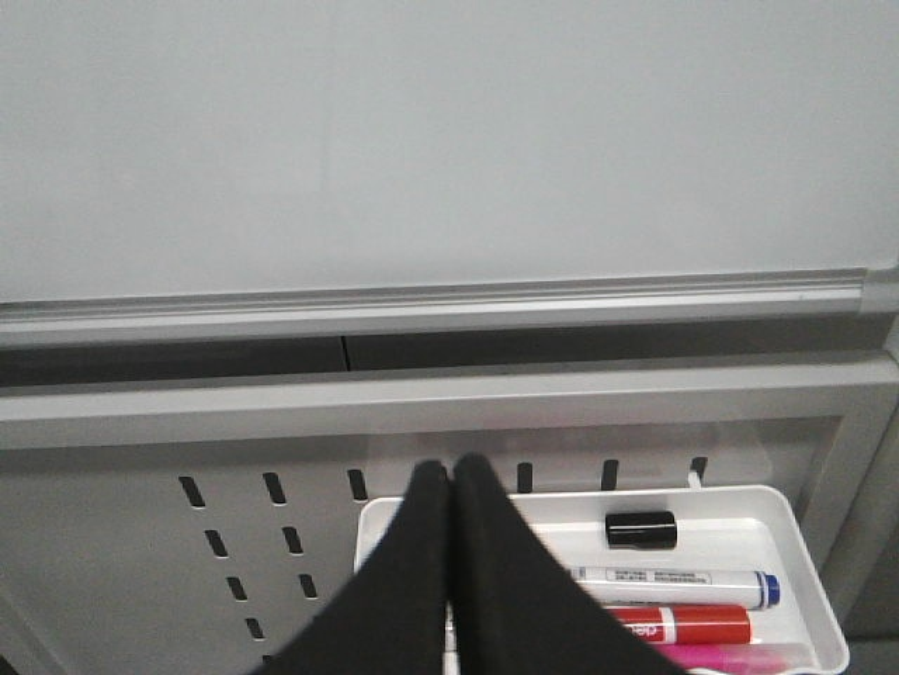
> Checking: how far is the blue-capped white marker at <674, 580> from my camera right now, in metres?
0.298 m
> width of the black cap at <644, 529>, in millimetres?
18 mm
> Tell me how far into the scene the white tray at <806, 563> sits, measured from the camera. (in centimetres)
29.1 cm
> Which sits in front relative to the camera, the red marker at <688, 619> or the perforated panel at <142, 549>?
The red marker
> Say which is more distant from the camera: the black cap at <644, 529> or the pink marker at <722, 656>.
The black cap
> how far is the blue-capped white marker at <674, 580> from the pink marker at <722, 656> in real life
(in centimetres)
3.3 cm
